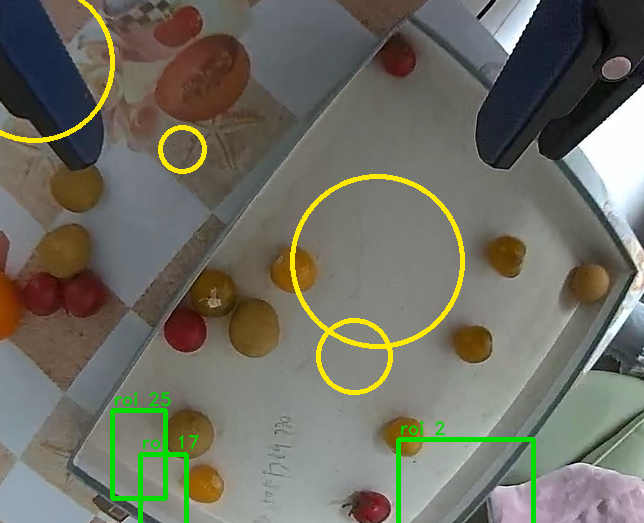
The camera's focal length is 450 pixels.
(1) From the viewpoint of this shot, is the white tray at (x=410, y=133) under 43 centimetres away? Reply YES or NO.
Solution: YES.
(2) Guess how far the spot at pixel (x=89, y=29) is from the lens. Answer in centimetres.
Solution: From the lens, the spot at pixel (x=89, y=29) is about 19.5 centimetres away.
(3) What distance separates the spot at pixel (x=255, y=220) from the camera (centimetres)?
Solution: The range from the camera to the spot at pixel (x=255, y=220) is 22.3 centimetres.
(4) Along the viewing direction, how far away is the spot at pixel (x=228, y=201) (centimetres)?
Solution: The spot at pixel (x=228, y=201) appears at a camera distance of 22.3 centimetres.
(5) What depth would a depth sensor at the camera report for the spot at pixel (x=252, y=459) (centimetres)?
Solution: The distance between the camera and the spot at pixel (x=252, y=459) comes out to 23.3 centimetres.
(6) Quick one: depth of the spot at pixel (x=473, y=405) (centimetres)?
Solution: The spot at pixel (x=473, y=405) lies at roughly 25.6 centimetres from the camera.
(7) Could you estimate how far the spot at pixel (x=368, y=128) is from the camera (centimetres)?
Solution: The depth of the spot at pixel (x=368, y=128) is 22.8 centimetres.
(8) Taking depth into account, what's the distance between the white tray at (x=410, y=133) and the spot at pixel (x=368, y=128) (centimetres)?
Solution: The segment joining the white tray at (x=410, y=133) and the spot at pixel (x=368, y=128) has a length of 2.4 centimetres.
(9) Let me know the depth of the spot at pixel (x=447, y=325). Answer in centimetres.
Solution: In this image, the depth of the spot at pixel (x=447, y=325) is roughly 24.6 centimetres.
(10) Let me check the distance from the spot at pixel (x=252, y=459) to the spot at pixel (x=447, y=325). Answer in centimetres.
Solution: The spot at pixel (x=252, y=459) and the spot at pixel (x=447, y=325) sit about 13.5 centimetres from each other.
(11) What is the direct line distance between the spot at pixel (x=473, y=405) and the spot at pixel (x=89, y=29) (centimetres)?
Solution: Between the spot at pixel (x=473, y=405) and the spot at pixel (x=89, y=29), the distance is 31.3 centimetres.
